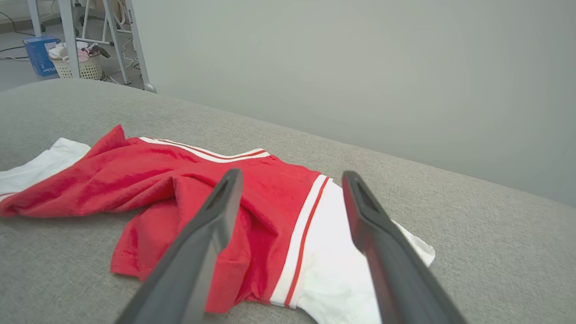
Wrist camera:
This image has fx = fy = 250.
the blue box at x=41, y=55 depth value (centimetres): 132.1
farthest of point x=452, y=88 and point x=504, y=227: point x=452, y=88
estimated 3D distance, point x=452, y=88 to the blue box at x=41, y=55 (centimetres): 197.7
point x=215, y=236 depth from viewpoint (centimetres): 8.1
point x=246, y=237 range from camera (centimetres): 19.2
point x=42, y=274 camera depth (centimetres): 18.4
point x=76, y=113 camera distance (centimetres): 37.0
